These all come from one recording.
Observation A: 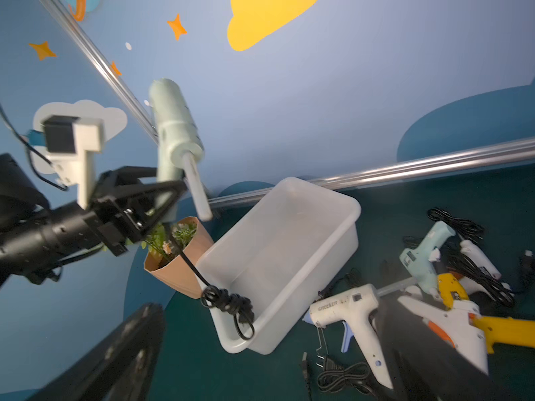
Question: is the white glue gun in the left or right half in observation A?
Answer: right

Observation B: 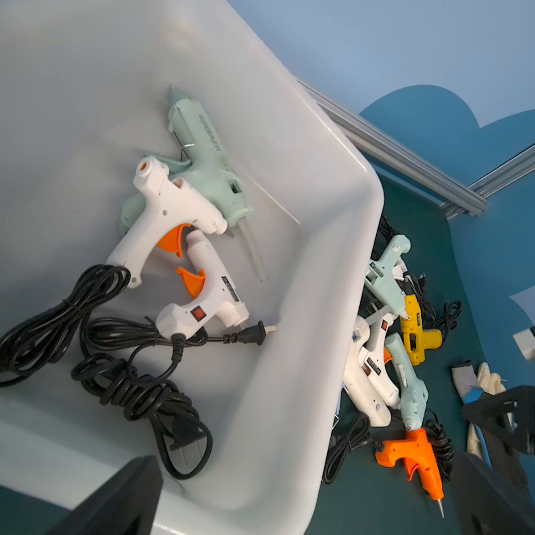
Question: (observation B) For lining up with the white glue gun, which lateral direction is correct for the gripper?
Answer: left

